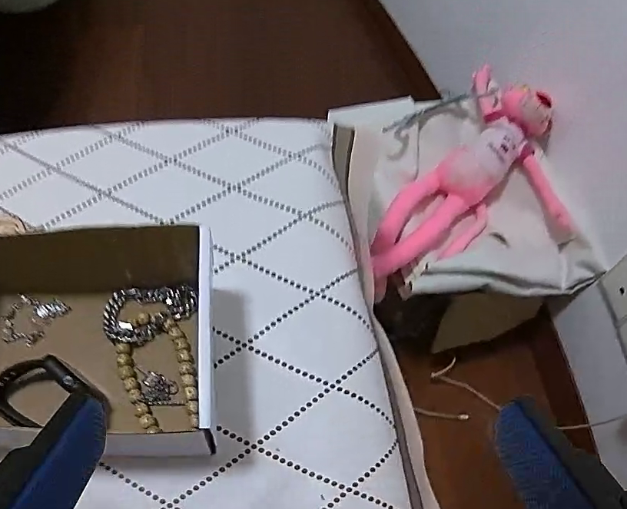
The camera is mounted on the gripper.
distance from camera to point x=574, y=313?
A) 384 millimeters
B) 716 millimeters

B

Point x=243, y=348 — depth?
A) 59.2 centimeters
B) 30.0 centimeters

B

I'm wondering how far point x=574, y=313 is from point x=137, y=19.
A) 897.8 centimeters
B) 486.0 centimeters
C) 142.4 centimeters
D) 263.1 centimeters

C

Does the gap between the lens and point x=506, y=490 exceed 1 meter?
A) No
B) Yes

A

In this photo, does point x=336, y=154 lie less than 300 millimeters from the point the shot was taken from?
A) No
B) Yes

A

